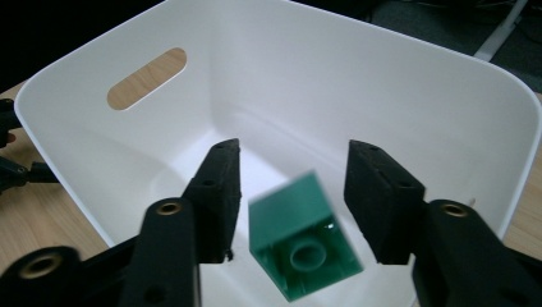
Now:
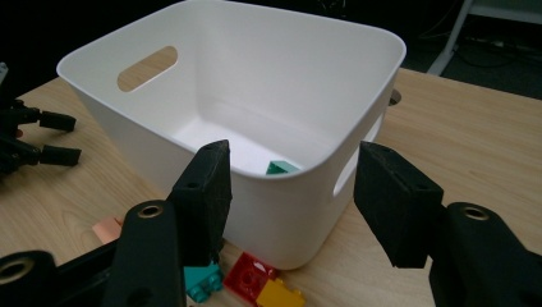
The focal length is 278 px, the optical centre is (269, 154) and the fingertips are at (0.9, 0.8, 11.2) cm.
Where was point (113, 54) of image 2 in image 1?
[99, 65]
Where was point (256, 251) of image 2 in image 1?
out of view
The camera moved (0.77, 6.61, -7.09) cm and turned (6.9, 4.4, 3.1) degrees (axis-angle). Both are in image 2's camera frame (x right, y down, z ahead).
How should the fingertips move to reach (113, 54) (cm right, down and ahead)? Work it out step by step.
Match in image 1: (99, 65)
Lens distortion: small
With the camera's turn undone = (99, 65) rotated by (-6.9, -4.4, -3.1) degrees = (70, 107)
Parallax in y = 107 - 54 = 53 px
Pixels from centre = 107 - 154 = -47 px
Depth = (focal length × move down - pixels from centre × move ahead) / parallax = (278 × 6.61 - (-47) × (-7.09)) / 53 = (1837.58 - 333.23) / 53 = 1504.35 / 53 = 28.4 cm
Right of the camera ≈ -16.1 cm
Down from the camera ≈ -10.3 cm
From the fingertips = (right, down, depth) - fingertips = (-16.1, -10.3, 28.4) - (0.9, 0.8, 11.2) = (-17.0, -11.1, 17.2) cm
Would closing now pinch that exact spot? no
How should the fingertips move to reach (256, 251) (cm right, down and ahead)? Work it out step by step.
Match in image 1: out of view, so can't triangulate
Estimated depth ≈ 21.8 cm
Right of the camera = (x - centre x) × depth / focal length = (256 - 269) × 21.8 / 278 = -1.0 cm
Down from the camera = (y - centre y) × depth / focal length = (251 - 154) × 21.8 / 278 = 7.6 cm
From the fingertips = (right, down, depth) - fingertips = (-1.0, 7.6, 21.8) - (0.9, 0.8, 11.2) = (-1.9, 6.8, 10.6) cm
Would closing now pinch that exact spot? no
